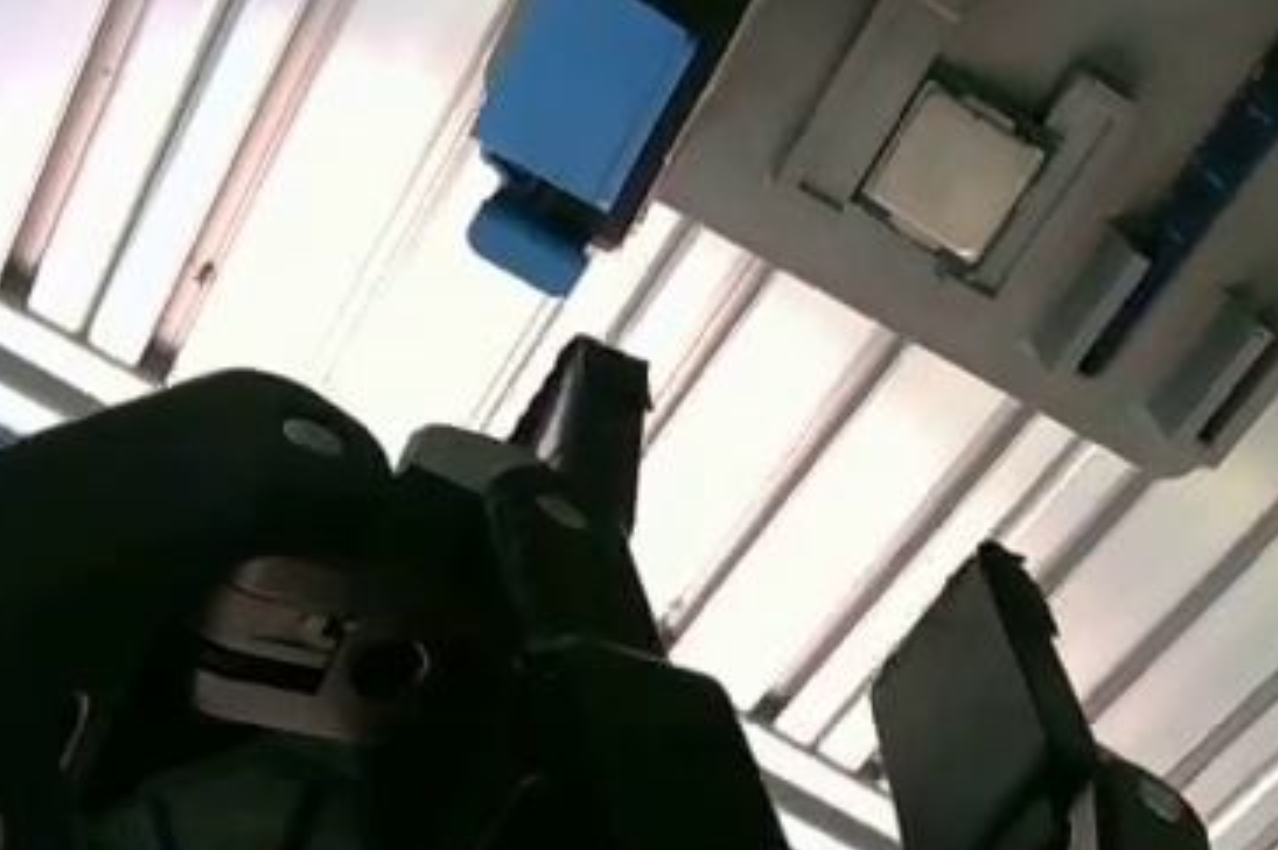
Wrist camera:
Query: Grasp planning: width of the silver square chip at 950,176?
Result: 3.3 centimeters
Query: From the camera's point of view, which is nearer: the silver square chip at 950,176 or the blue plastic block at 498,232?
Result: The blue plastic block
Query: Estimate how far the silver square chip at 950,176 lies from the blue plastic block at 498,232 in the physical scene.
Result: 16.9 centimeters
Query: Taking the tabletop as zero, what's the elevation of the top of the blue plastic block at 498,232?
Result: 16.4 centimeters
